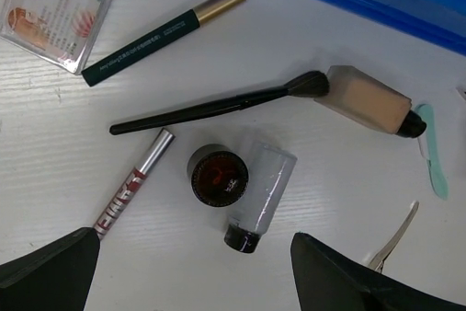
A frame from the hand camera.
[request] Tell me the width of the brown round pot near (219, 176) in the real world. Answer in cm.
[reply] 5.2 cm
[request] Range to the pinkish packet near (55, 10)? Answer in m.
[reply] I'd estimate 0.239 m.
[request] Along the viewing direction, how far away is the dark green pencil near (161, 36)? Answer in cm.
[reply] Roughly 25.8 cm from the viewpoint.
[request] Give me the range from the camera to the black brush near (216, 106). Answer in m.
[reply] 0.283 m.
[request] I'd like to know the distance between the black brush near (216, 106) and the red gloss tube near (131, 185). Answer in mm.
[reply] That's roughly 92 mm.
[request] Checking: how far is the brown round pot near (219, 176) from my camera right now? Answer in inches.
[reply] It's about 11.0 in away.
